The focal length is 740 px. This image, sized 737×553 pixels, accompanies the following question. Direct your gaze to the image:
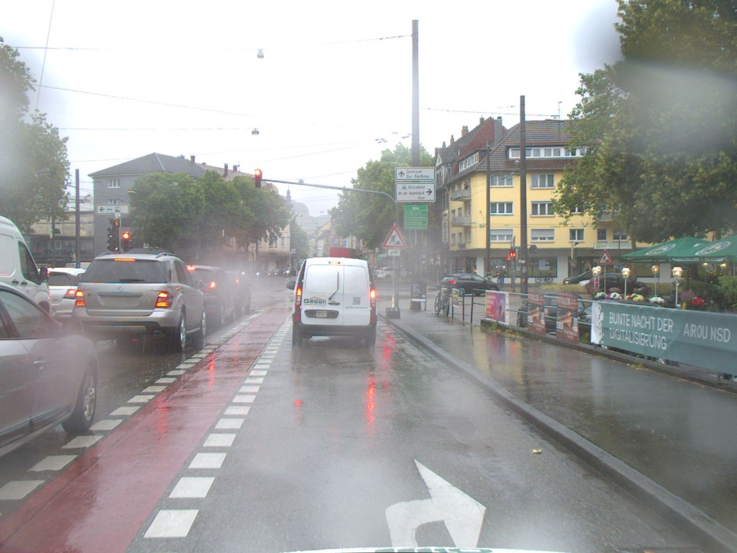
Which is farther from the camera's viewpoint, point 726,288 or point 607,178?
point 607,178

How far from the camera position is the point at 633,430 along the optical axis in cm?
668

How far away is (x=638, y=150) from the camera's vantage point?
35.3m

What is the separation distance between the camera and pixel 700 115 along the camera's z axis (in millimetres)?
30518

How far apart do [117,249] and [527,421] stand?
27.3 ft

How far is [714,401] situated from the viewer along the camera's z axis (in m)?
9.47

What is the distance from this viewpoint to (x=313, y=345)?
14739 mm

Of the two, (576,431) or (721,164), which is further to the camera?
(721,164)

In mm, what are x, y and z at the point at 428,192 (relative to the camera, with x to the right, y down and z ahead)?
(2594, -3472, 32338)

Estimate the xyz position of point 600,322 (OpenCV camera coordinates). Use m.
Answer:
(4.13, 0.78, 13.08)

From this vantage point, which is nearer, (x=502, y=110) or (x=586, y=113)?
(x=502, y=110)

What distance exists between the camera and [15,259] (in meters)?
14.3

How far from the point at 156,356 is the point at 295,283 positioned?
189 inches

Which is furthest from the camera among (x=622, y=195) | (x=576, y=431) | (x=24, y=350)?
(x=622, y=195)

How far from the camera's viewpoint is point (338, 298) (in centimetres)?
1482

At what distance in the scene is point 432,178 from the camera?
106ft

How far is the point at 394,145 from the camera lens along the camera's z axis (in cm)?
3214

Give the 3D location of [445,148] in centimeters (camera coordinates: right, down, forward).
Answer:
(332, -525, 3199)

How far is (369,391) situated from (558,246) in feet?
214

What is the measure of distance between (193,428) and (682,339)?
22.6 ft

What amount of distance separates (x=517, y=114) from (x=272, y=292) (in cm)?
1971

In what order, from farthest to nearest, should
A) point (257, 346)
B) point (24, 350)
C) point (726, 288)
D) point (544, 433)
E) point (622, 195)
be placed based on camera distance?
point (622, 195) > point (726, 288) > point (257, 346) > point (544, 433) > point (24, 350)

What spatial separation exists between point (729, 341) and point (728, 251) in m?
17.6
